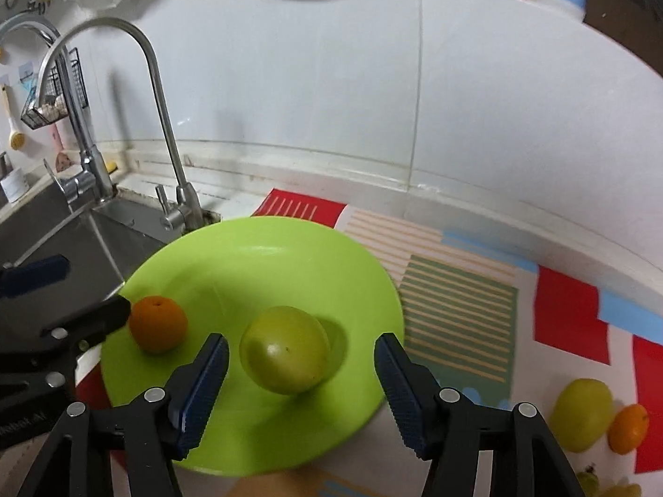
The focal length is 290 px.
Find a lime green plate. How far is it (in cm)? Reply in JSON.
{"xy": [250, 251], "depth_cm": 25.3}
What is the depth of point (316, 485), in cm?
12.2
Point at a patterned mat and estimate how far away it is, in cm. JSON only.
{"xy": [485, 312], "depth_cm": 19.5}
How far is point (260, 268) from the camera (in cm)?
24.0
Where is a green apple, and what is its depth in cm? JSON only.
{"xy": [284, 350], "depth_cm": 13.8}
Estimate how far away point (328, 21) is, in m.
0.195
